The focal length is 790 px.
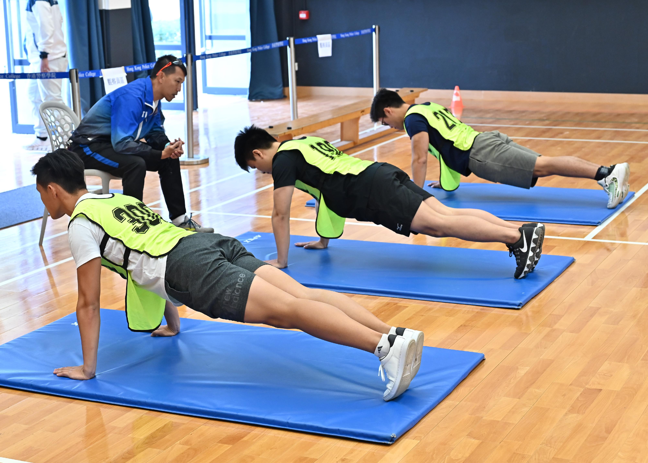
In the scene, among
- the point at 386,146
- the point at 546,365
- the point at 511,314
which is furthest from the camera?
the point at 386,146

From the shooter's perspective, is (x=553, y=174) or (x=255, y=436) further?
(x=553, y=174)

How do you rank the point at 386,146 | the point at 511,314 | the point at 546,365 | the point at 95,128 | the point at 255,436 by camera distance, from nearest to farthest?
1. the point at 255,436
2. the point at 546,365
3. the point at 511,314
4. the point at 95,128
5. the point at 386,146

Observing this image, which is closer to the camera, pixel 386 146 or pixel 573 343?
pixel 573 343

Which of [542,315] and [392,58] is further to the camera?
[392,58]

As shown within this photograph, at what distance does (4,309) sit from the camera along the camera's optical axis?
3.49 metres

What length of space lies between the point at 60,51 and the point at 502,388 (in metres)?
5.91

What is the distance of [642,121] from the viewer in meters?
8.28

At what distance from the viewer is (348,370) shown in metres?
2.67

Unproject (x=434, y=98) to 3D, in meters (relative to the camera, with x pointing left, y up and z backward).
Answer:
(-1.42, 1.71, -10.20)

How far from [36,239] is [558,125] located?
5.46 m

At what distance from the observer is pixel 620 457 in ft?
6.98

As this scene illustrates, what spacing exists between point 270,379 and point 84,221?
31.3 inches

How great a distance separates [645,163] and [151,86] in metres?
3.96

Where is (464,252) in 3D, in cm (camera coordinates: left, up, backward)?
(-72, -11, -405)

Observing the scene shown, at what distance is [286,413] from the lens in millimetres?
2375

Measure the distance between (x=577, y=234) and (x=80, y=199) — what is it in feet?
9.22

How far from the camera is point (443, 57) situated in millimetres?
10172

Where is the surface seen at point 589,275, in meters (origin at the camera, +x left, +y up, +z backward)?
(-1.24, -0.21, -3.69)

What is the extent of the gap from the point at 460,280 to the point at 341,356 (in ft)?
3.31

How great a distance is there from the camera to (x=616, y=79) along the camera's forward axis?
9.33 m

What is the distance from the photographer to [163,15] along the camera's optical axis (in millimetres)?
9891

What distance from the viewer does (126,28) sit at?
796 centimetres
